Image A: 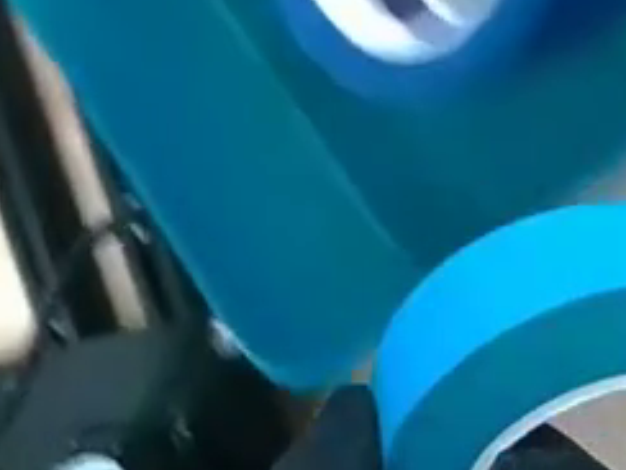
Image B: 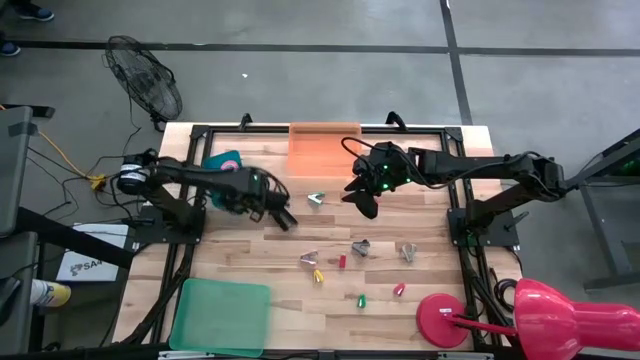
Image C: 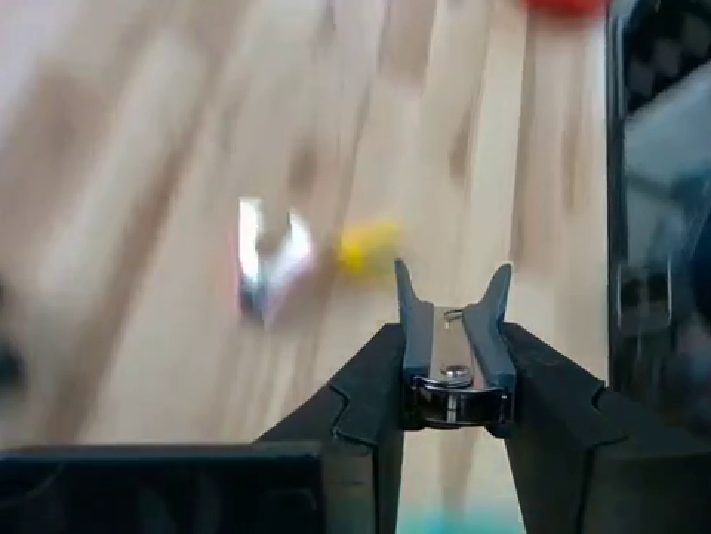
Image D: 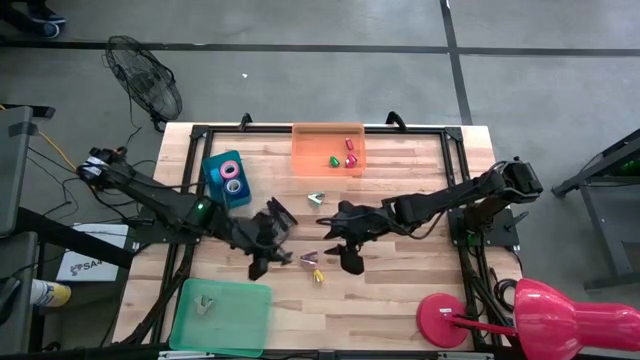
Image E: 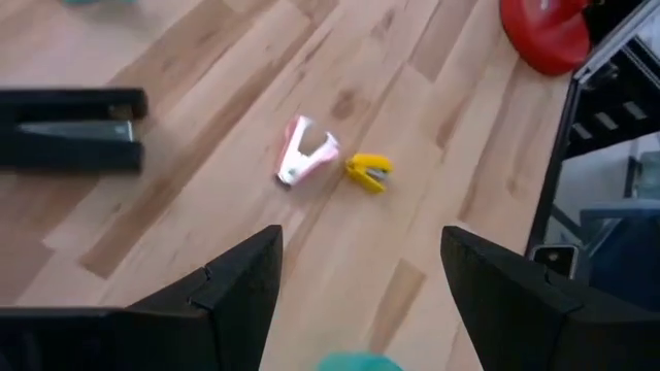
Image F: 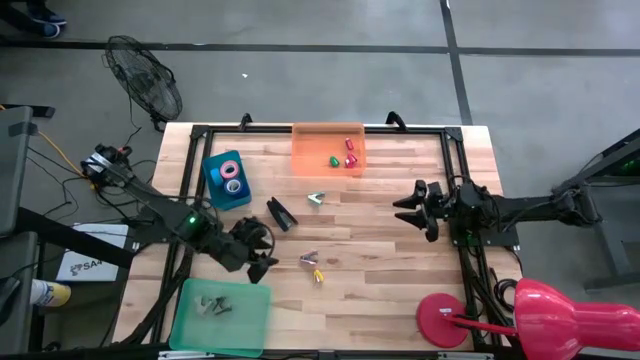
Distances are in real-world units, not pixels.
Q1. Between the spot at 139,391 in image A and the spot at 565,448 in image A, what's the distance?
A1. approx 19.7 cm

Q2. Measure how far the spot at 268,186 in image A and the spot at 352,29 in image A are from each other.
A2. Straight line: 5.7 cm.

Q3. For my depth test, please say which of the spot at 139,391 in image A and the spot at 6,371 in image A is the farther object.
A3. That would be the spot at 6,371 in image A.

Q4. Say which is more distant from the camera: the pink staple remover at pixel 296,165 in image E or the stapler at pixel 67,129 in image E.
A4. The more distant is the pink staple remover.

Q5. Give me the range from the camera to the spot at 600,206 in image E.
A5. Looks like 102.5 cm.

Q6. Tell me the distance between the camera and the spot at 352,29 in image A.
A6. Its depth is about 17.1 cm.

